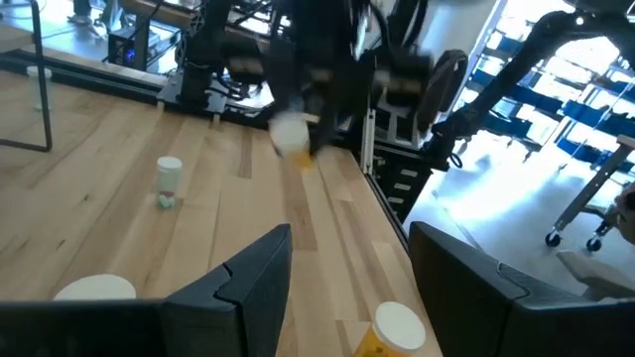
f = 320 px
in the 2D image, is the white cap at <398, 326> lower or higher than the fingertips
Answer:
lower
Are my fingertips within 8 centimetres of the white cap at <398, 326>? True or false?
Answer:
false
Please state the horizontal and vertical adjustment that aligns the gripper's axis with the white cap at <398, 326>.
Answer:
5.4 centimetres right / 14.9 centimetres down
